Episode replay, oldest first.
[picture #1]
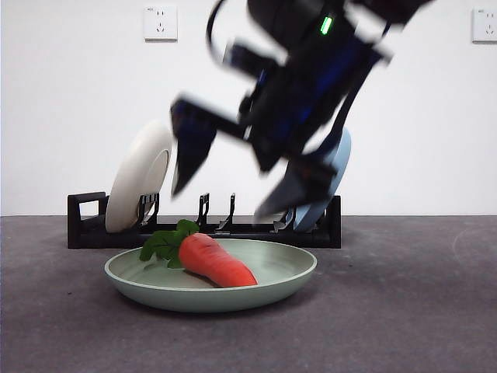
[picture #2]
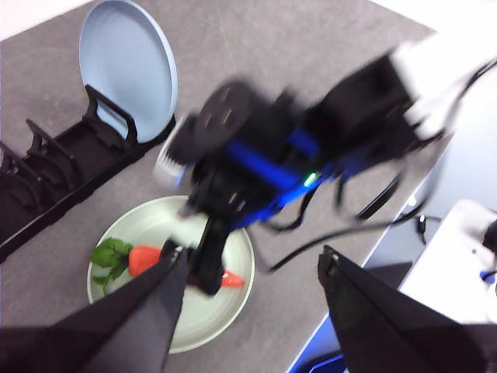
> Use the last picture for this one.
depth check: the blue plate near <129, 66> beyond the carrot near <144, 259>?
yes
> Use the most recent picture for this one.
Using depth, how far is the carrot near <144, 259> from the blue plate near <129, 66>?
0.285 metres
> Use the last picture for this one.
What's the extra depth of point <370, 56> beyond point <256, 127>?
0.496 metres
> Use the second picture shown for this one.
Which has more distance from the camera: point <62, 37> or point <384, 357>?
point <62, 37>
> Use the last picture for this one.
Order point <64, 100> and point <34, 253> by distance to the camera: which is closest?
point <34, 253>
